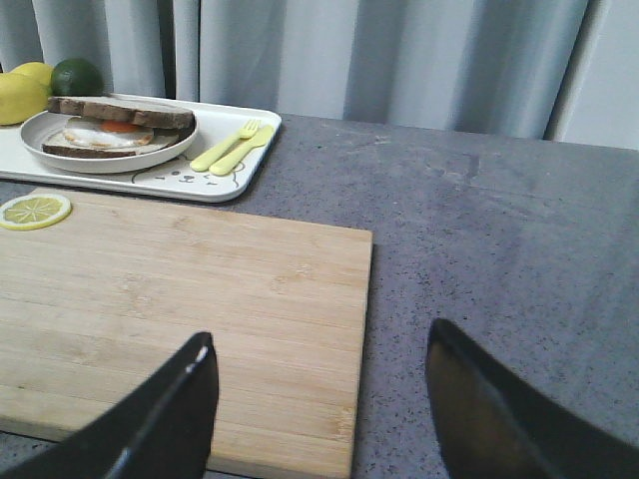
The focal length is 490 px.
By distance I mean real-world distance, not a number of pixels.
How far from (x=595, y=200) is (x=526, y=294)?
0.232 metres

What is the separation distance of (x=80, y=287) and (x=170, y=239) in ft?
0.268

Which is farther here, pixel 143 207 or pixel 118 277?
pixel 143 207

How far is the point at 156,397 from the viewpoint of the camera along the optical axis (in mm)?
84

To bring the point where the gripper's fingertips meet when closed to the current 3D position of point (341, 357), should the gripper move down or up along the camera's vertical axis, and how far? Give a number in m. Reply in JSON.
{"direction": "down", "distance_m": 0.052}

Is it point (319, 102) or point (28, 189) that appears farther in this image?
point (319, 102)

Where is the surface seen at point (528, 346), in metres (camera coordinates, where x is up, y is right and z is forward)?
(-0.086, 0.153, 0.358)

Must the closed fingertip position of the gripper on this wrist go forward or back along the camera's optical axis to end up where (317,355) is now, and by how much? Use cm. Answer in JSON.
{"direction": "forward", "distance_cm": 20.0}

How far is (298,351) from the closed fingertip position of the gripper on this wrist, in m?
0.208

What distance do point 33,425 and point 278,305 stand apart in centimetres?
16.0

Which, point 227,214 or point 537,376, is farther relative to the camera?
point 227,214

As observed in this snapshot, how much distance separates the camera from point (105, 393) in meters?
0.284

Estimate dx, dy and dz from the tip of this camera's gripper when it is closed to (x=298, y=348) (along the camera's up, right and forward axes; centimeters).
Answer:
(-4.7, -1.5, 20.4)

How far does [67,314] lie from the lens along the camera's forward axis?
334 millimetres

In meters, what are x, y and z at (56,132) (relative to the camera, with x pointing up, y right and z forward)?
(0.118, -0.319, 0.610)

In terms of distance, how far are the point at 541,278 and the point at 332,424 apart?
251 millimetres

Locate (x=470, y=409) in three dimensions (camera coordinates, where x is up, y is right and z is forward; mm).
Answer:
(-32, 27, 86)

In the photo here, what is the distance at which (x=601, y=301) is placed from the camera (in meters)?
0.408

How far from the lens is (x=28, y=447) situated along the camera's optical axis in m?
0.270

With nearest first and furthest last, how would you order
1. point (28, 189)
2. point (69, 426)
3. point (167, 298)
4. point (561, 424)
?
1. point (561, 424)
2. point (69, 426)
3. point (167, 298)
4. point (28, 189)

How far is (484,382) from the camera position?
3.31 inches

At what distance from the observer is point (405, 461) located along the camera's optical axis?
0.276 meters

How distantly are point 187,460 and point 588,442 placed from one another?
0.211 ft

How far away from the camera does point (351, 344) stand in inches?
12.86

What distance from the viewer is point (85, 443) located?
0.232 ft

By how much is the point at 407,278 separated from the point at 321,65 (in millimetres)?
429

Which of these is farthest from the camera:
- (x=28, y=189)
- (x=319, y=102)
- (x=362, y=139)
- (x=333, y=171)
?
(x=319, y=102)
